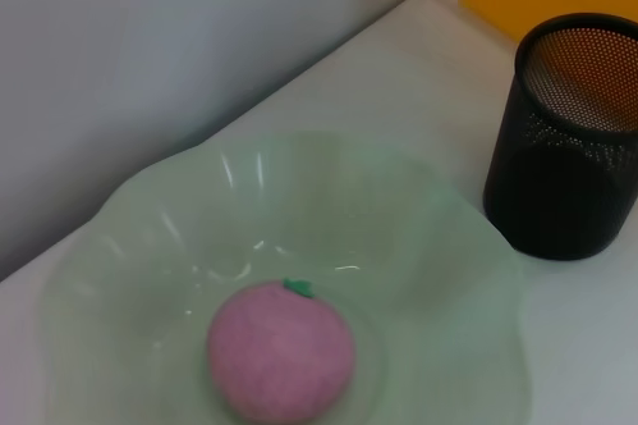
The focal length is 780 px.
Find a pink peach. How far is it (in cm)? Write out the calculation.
Pixel: (280, 352)
Edge pixels: (227, 300), (329, 406)
Size in pixels = sqrt((329 - 227)^2 + (406 - 300)^2) = 147 px
Actual size: about 6.6 cm
Depth = focal length * actual size / size in pixels = 780 * 6.6 / 147 = 35.0 cm
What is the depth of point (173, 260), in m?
0.398
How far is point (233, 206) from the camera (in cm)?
41.1
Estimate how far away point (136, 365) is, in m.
0.377
